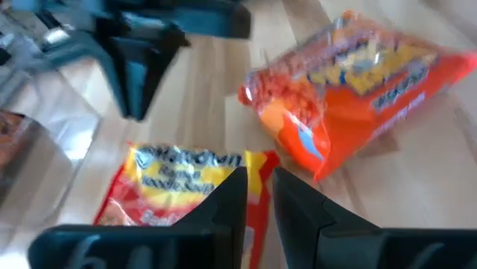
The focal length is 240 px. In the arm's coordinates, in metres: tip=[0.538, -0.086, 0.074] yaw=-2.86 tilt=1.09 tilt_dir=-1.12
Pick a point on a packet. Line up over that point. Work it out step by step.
Packet: at (329, 96)
Going straight down, the gripper lands at: (289, 232)
Offset right in the image ≈ 0.045 m
Offset up in the image ≈ 0.072 m
Image right, in the arm's axes = (cos(yaw), sin(yaw)) = (cos(-2.86), sin(-2.86)) = (-0.961, -0.278)
Image up, in the arm's axes = (-sin(yaw), cos(yaw)) = (0.278, -0.961)
Move = offset right × image right + offset up × image up = 0.045 × (-0.961, -0.278) + 0.072 × (0.278, -0.961) = (-0.023, -0.082) m
New position = tip + move = (0.538, -0.086) + (-0.023, -0.082) = (0.515, -0.168) m
Length of the move = √((-0.023)² + (-0.082)²) = 0.085 m
Lined up to begin with (within 0.02 m)? 0.085 ≥ 0.02, so no
